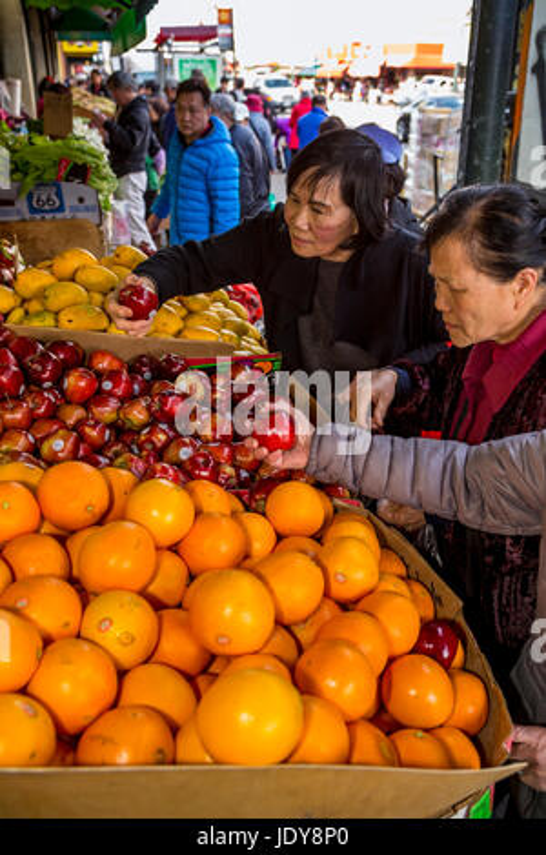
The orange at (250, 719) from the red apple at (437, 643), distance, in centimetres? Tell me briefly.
Roughly 23.2 centimetres.

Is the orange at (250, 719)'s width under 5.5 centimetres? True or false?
false

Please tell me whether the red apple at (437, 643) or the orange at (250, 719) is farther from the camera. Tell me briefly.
the red apple

